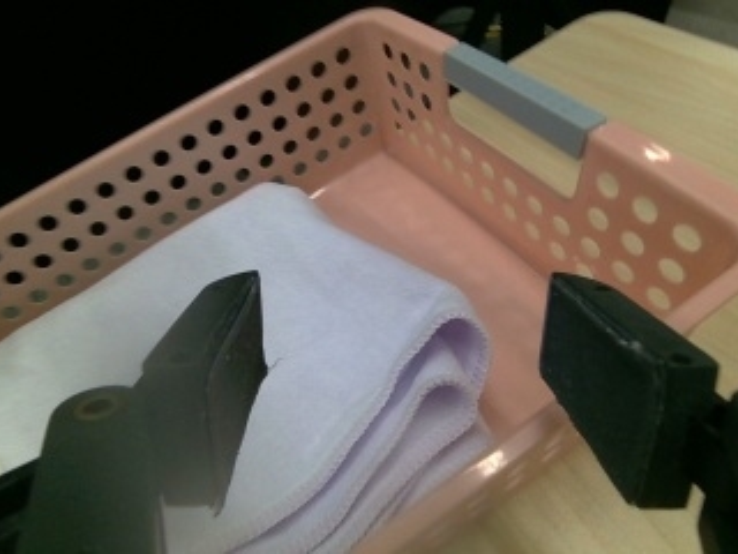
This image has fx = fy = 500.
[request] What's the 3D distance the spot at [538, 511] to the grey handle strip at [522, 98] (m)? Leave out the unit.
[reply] 0.150
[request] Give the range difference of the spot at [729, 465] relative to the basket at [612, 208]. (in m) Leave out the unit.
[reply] -0.111
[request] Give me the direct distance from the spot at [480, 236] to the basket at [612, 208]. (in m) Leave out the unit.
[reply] 0.086
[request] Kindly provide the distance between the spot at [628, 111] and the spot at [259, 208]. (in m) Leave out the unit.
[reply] 0.213
